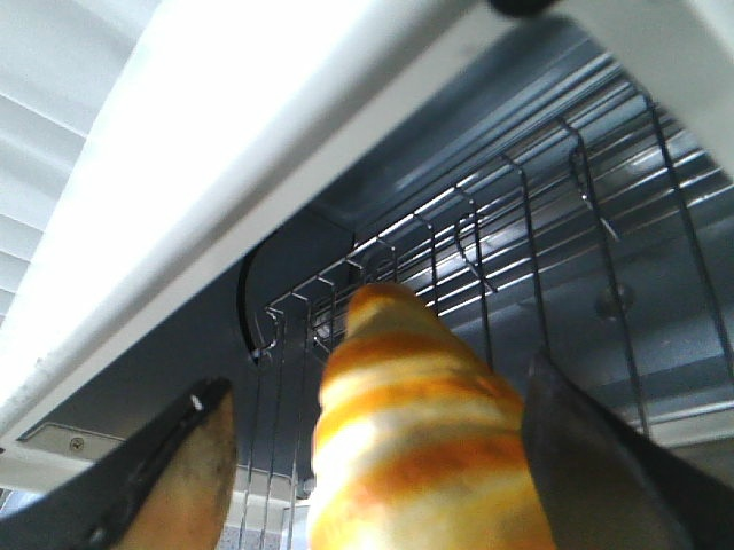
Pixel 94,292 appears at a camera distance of 9.6 centimeters.
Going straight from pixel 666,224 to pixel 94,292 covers 20.2 centimeters.
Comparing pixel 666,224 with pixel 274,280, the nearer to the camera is pixel 666,224.
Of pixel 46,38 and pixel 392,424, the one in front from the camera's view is pixel 392,424.
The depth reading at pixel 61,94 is 58.7 centimeters.
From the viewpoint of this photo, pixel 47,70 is 56.3 centimeters away.
